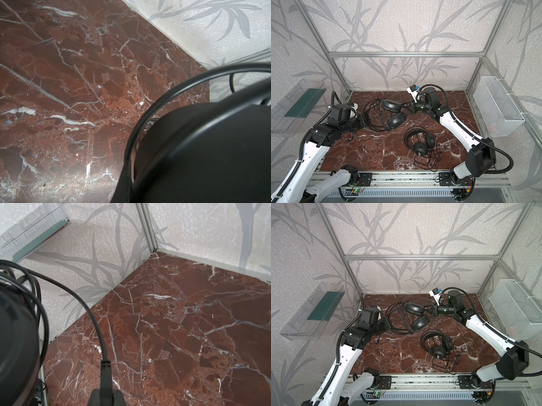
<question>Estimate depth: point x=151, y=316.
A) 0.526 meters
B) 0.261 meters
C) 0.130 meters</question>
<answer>A) 0.526 meters</answer>
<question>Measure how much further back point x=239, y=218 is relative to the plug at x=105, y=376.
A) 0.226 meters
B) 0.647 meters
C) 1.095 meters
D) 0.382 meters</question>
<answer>D) 0.382 meters</answer>
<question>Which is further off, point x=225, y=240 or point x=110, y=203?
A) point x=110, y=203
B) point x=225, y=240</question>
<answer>A) point x=110, y=203</answer>
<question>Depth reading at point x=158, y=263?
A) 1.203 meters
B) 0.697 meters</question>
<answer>B) 0.697 meters</answer>
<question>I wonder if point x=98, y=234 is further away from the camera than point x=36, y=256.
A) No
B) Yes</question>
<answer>B) Yes</answer>
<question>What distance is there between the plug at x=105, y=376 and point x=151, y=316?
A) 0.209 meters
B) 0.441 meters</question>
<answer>B) 0.441 meters</answer>
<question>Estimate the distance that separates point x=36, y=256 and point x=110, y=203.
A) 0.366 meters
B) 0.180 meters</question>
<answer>A) 0.366 meters</answer>
